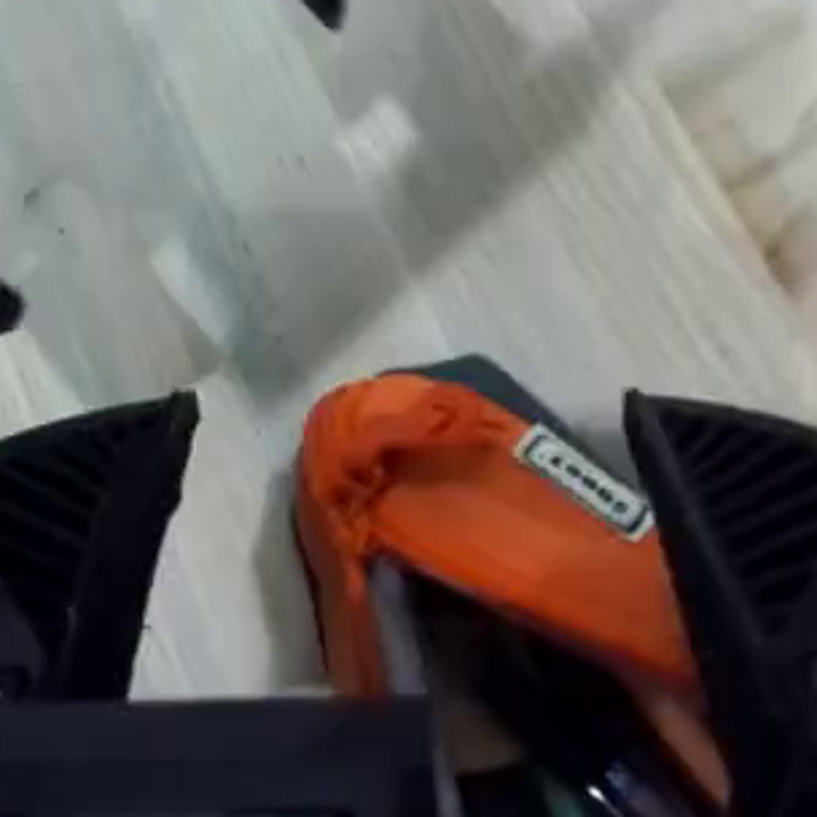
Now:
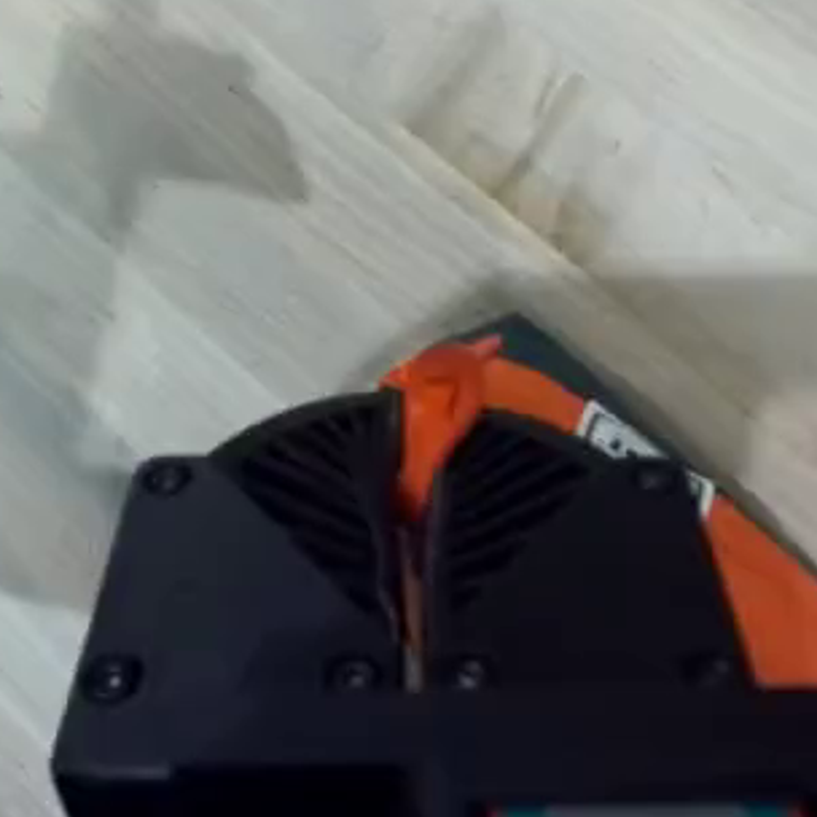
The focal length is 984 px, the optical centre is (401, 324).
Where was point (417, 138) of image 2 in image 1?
[669, 104]
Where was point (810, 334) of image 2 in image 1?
out of view
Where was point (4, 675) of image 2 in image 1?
hidden
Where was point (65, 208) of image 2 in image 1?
[301, 45]
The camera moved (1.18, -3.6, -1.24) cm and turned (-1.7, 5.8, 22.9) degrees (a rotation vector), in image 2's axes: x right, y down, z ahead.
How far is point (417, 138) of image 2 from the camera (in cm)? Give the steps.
In image 1: (669, 104)
Lens distortion: small
With the camera's turn undone = (669, 104) rotated by (1.7, -5.8, -22.9) degrees = (458, 11)
Parallax in y = 11 − 138 = -127 px
Pixels from centre = 11 − 324 = -313 px
Depth = (focal length × move down − pixels from centre × move ahead) ÷ parallax = (984 × (-3.6) − (-313) × (-1.24)) ÷ (-127) = (-3542.4 − 388.12) ÷ (-127) = -3930.52 ÷ (-127) = 30.9 cm
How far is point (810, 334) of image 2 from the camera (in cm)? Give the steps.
In image 1: out of view, so can't triangulate
Estimated depth ≈ 28.6 cm
